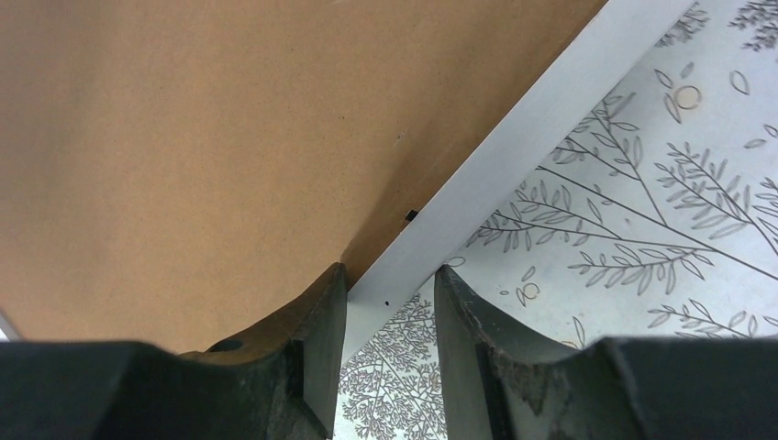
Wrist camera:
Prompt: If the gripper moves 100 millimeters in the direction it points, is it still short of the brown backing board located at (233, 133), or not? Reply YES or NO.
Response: NO

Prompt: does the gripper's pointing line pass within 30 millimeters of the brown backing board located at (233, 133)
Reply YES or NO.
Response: NO

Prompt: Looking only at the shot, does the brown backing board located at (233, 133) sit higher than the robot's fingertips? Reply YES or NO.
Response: YES

